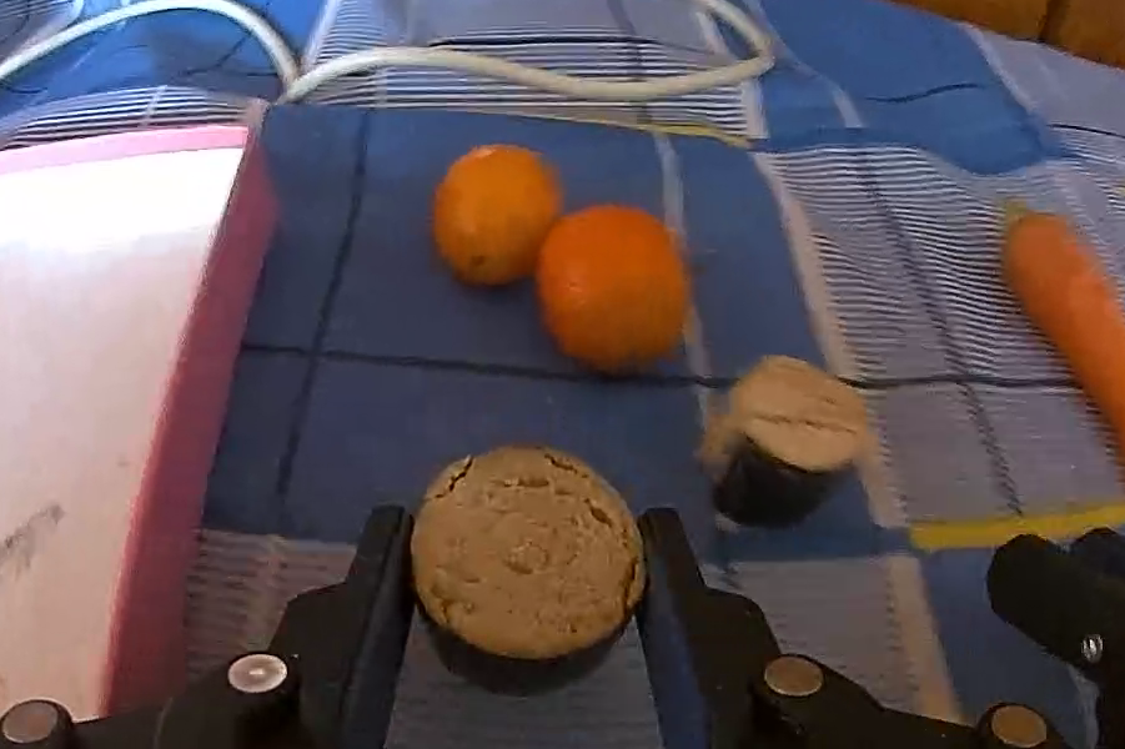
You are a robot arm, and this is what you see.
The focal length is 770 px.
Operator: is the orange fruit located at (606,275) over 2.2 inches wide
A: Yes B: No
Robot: B
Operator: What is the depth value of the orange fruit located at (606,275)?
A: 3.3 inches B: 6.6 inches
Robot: B
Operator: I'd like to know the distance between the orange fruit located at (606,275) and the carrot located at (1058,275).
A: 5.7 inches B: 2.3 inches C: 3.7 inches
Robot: A
